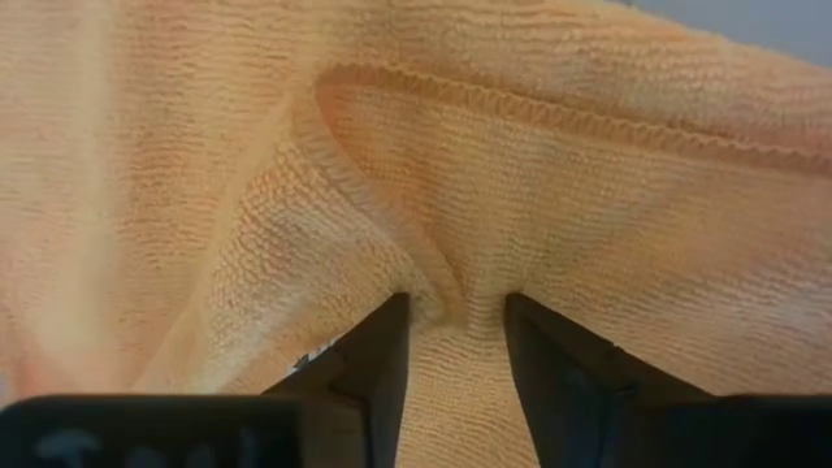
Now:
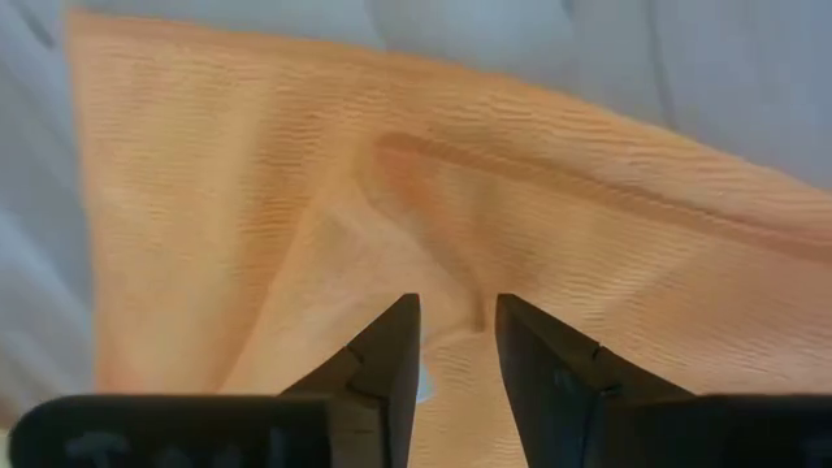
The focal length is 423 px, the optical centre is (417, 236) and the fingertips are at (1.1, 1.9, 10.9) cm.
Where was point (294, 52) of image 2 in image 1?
out of view
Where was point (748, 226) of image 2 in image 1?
[735, 141]
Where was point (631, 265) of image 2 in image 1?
[594, 203]
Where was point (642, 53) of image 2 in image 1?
out of view
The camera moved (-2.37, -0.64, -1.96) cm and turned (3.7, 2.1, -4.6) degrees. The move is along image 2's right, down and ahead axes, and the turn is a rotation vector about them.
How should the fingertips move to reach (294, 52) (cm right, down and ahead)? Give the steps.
Same point in image 1: out of view, so can't triangulate
Depth by eye ≈ 11.3 cm
Right of the camera = (x - centre x) * depth / focal length = (294 - 417) * 11.3 / 423 = -3.3 cm
Down from the camera = (y - centre y) * depth / focal length = (52 - 236) * 11.3 / 423 = -4.9 cm
Offset = (right, down, depth) - fingertips = (-3.3, -4.9, 11.3) - (1.1, 1.9, 10.9) = (-4.4, -6.8, 0.4) cm
Between the fingers? no
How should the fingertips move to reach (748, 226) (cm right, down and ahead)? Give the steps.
Same point in image 1: (735, 141)
Lens distortion: small
Corrected for the turn = (735, 141) rotated by (-3.7, -2.1, 4.6) degrees = (714, 196)
Disparity in x = 714 - 748 = -34 px
Pixels from centre = 714 - 417 = 297 px
Depth = (focal length * move right - pixels from centre * move ahead) / disparity = (423 * (-2.37) - 297 * (-1.96)) / (-34) = (-1002.51 - (-582.12)) / (-34) = -420.39 / (-34) = 12.4 cm
Right of the camera ≈ 9.9 cm
Down from the camera ≈ -0.3 cm
Offset = (right, down, depth) - fingertips = (9.9, -0.3, 12.4) - (1.1, 1.9, 10.9) = (8.8, -2.2, 1.5) cm
Between the fingers? no
